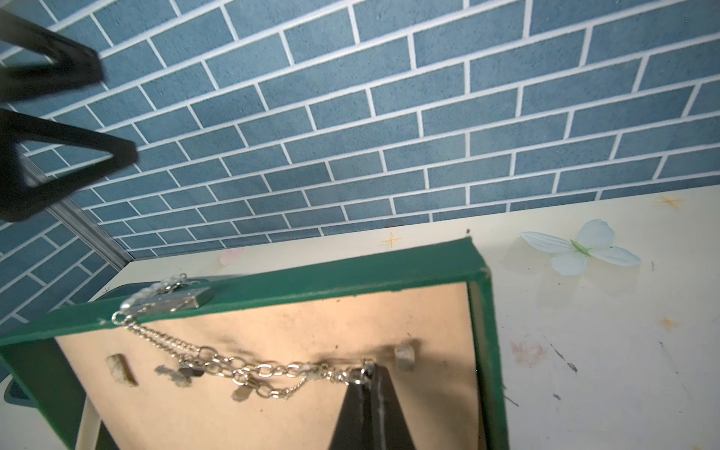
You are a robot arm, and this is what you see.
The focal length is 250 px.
Prompt: Pixel x=201, y=133 — depth, in cm? Reply in plain English.
Response: Roughly 41.6 cm from the viewpoint.

Prompt: Which sits in front relative to the camera, the metal clasp at x=171, y=302 or pixel x=590, y=132? Reply in plain English.
Response: the metal clasp at x=171, y=302

Prompt: Need depth of pixel x=280, y=200 from the camera. Answer in cm. Reply in plain English.
Response: Roughly 48.3 cm from the viewpoint.

